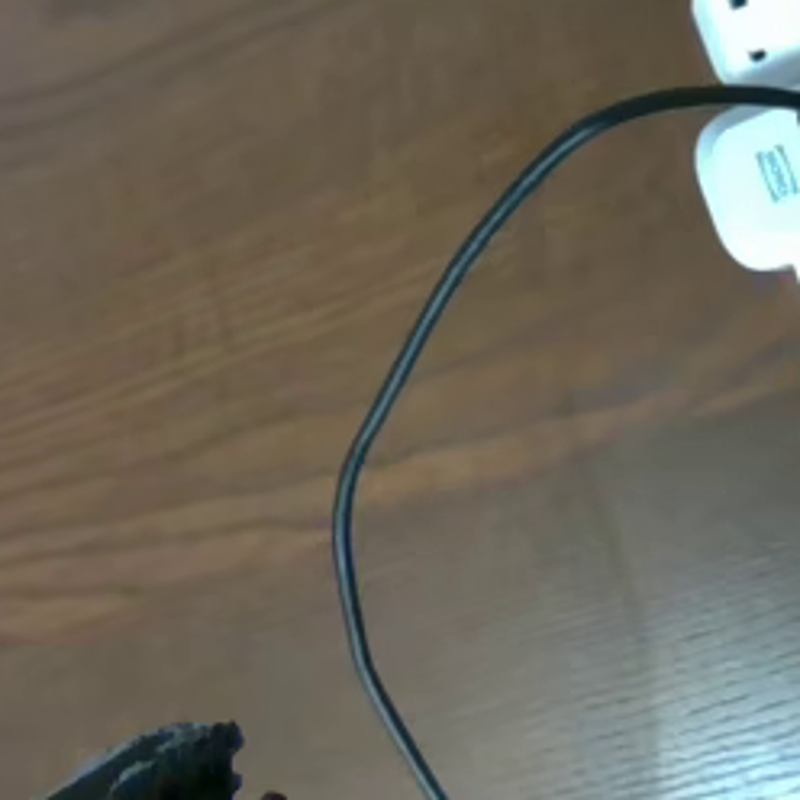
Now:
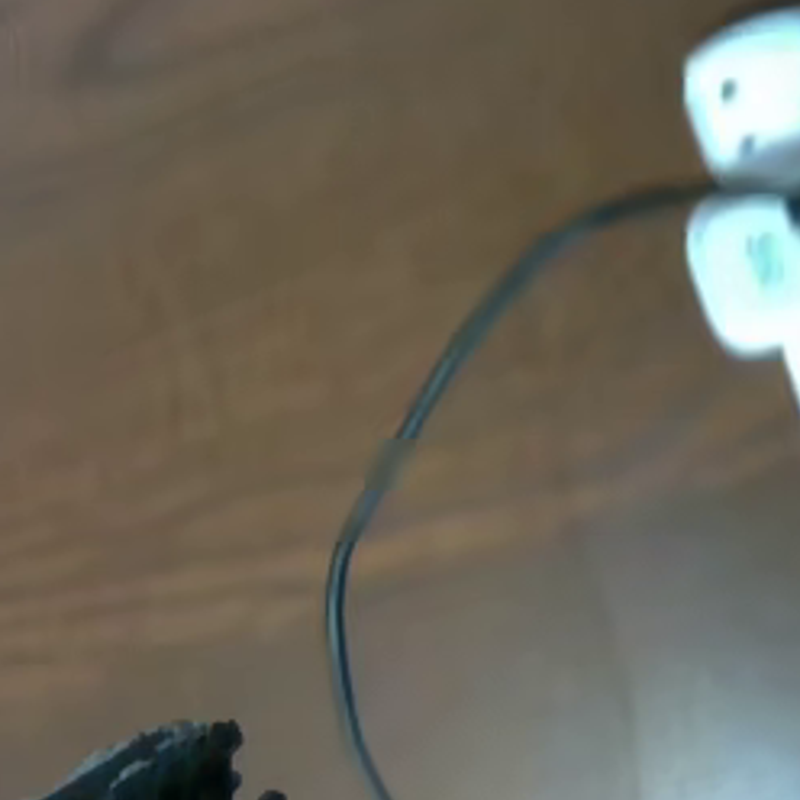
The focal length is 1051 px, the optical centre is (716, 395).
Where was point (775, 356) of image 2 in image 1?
[787, 277]
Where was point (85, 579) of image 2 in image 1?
[96, 511]
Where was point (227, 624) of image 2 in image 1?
[238, 555]
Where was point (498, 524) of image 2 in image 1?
[508, 451]
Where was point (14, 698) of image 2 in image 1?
[30, 630]
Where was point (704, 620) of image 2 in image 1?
[718, 546]
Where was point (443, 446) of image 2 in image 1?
[451, 374]
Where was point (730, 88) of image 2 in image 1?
out of view
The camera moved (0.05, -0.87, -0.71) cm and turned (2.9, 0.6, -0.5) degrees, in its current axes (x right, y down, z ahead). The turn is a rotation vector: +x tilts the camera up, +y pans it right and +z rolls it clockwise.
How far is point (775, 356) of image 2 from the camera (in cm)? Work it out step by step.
In image 1: (787, 277)
Lens distortion: small
With the camera's turn undone = (787, 277) rotated by (-2.9, -0.6, 0.5) degrees = (776, 331)
Disparity in y = 331 - 356 = -25 px
Pixels from centre = 331 - 395 = -64 px
Depth = (focal length * move down - pixels from centre * move ahead) / disparity = (1051 * (-0.87) - (-64) * (-0.71)) / (-25) = (-914.37 - 45.44) / (-25) = -959.81 / (-25) = 38.4 cm
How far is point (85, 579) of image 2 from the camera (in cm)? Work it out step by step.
In image 1: (96, 511)
Lens distortion: small
With the camera's turn undone = (96, 511) rotated by (-2.9, -0.6, 0.5) degrees = (76, 561)
Disparity in y = 561 - 579 = -18 px
Pixels from centre = 561 - 395 = 166 px
Depth = (focal length * move down - pixels from centre * move ahead) / disparity = (1051 * (-0.87) - 166 * (-0.71)) / (-18) = (-914.37 - (-117.86)) / (-18) = -796.51 / (-18) = 44.3 cm
